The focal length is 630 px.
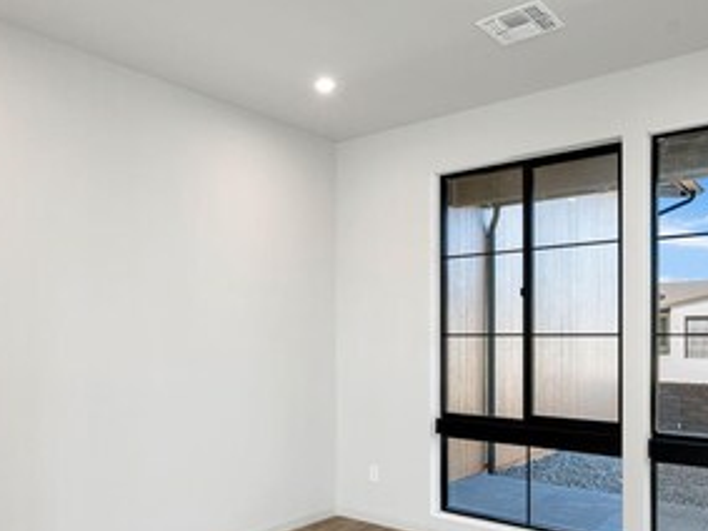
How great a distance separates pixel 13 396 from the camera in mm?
3076

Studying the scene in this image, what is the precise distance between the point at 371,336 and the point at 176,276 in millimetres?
1671

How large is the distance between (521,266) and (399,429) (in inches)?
58.5

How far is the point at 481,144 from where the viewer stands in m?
4.54

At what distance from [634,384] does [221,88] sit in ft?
10.2

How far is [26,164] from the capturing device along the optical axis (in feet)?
10.7

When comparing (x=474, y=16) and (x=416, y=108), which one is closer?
(x=474, y=16)

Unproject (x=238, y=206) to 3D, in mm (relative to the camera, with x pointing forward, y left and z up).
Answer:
(4414, 808, 385)

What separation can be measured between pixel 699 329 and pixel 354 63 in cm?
256

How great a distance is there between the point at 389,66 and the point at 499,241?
1510 mm

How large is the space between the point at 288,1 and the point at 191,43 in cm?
70

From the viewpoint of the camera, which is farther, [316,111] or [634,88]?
[316,111]

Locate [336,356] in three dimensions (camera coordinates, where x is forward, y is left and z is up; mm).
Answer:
(5114, 156, -764)

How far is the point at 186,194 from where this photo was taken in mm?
4061

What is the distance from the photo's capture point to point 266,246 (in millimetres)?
4604

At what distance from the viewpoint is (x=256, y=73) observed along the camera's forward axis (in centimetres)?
394

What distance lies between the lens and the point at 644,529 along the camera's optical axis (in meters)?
3.59

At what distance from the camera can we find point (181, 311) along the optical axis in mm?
3957

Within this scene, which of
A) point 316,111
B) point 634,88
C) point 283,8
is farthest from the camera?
point 316,111

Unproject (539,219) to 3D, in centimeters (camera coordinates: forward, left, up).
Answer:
(443, -124, 29)

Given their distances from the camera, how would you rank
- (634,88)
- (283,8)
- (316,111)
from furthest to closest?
(316,111)
(634,88)
(283,8)

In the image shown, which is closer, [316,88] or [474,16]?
[474,16]

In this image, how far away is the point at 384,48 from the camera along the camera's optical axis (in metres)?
3.65
